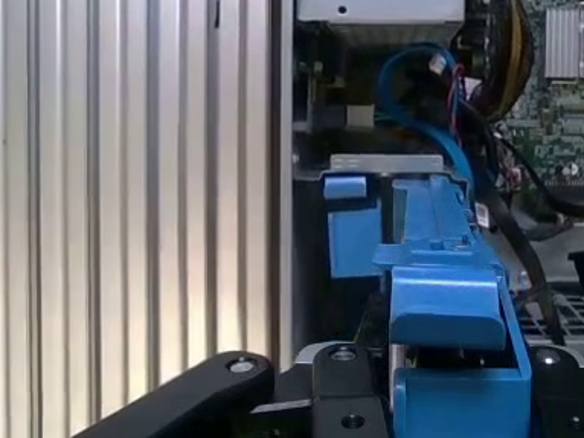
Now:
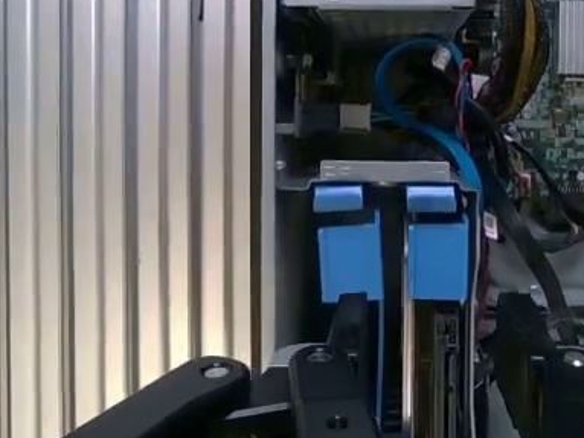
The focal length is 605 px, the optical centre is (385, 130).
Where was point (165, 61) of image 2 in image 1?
[184, 65]
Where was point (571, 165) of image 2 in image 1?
[557, 161]
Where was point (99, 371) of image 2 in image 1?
[123, 351]
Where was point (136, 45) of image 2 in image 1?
[157, 50]
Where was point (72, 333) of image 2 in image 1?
[98, 315]
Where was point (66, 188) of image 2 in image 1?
[93, 182]
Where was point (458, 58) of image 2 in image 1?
[451, 64]
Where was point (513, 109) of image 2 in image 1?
[501, 109]
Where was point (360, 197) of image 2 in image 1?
[364, 186]
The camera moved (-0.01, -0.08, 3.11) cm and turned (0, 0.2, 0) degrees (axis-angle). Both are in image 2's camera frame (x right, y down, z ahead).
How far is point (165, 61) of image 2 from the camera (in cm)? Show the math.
In image 1: (184, 65)
Lens distortion: small
Without the rotation = (184, 65) rotated by (0, -0.2, 0) degrees = (182, 65)
Parallax in x = 182 − 165 = 17 px
Pixels from centre = 182 − 385 = -203 px
Depth = (focal length × move right − pixels from centre × move ahead) ÷ parallax = (605 × (-0.01) − (-203) × 3.11) ÷ 17 = (-6.05 − (-631.33)) ÷ 17 = 625.28 ÷ 17 = 36.8 cm
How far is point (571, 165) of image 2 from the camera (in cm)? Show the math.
In image 1: (557, 161)
Lens distortion: small
Without the rotation = (557, 161) rotated by (0, -0.2, 0) degrees = (555, 161)
Parallax in x = 555 − 571 = -16 px
Pixels from centre = 555 − 385 = 170 px
Depth = (focal length × move right − pixels from centre × move ahead) ÷ parallax = (605 × (-0.01) − 170 × 3.11) ÷ (-16) = (-6.05 − 528.7) ÷ (-16) = -534.75 ÷ (-16) = 33.4 cm
